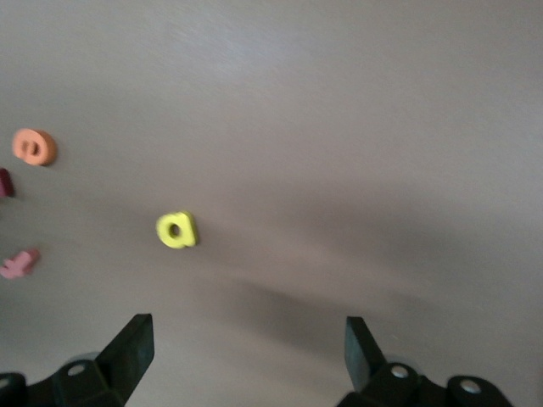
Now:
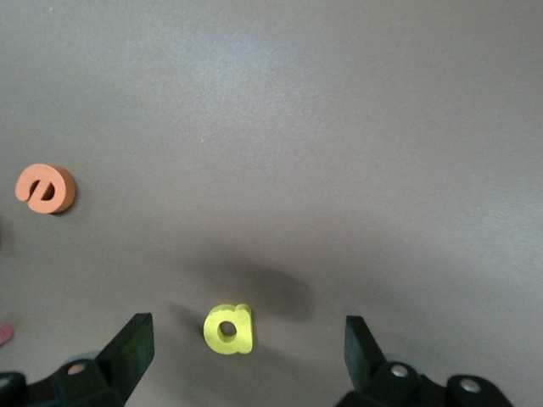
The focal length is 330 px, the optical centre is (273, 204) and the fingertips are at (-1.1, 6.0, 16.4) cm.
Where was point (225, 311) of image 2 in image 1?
[171, 217]
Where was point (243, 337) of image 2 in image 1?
[187, 236]
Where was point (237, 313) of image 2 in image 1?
[180, 218]
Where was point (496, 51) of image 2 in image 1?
out of view
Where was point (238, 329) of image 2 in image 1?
[183, 230]
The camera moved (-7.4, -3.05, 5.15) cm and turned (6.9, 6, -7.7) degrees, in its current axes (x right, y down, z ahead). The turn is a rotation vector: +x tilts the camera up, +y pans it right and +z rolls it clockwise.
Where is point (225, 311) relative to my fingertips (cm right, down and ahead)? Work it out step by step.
Same point in image 1: (171, 217)
Lens distortion: small
Without the rotation = (171, 217) rotated by (-6.9, -6, 7.7) degrees = (127, 241)
Parallax in x = 127 - 225 = -98 px
Pixels from centre = 127 - 273 = -146 px
Depth = (focal length * move right - pixels from centre * move ahead) / parallax = (330 * (-7.4) - (-146) * 5.15) / (-98) = (-2442 - (-751.9)) / (-98) = -1690.1 / (-98) = 17.2 cm
Right of the camera = (x - centre x) * depth / focal length = (225 - 273) * 17.2 / 330 = -2.5 cm
Down from the camera = (y - centre y) * depth / focal length = (311 - 204) * 17.2 / 330 = 5.6 cm
Offset = (right, down, depth) - fingertips = (-2.5, 5.6, 17.2) - (-1.1, 6.0, 16.4) = (-1.4, -0.4, 0.8) cm
If I closed now, would that point be between the fingertips? maybe
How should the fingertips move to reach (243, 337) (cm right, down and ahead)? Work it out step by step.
Same point in image 1: (187, 236)
Lens distortion: small
Without the rotation = (187, 236) rotated by (-6.9, -6, 7.7) degrees = (141, 264)
Parallax in x = 141 - 243 = -102 px
Pixels from centre = 141 - 273 = -132 px
Depth = (focal length * move right - pixels from centre * move ahead) / parallax = (330 * (-7.4) - (-132) * 5.15) / (-102) = (-2442 - (-679.8)) / (-102) = -1762.2 / (-102) = 17.3 cm
Right of the camera = (x - centre x) * depth / focal length = (243 - 273) * 17.3 / 330 = -1.6 cm
Down from the camera = (y - centre y) * depth / focal length = (337 - 204) * 17.3 / 330 = 7.0 cm
Offset = (right, down, depth) - fingertips = (-1.6, 7.0, 17.3) - (-1.1, 6.0, 16.4) = (-0.5, 1.0, 0.9) cm
If I closed now, would that point be between the fingertips? maybe
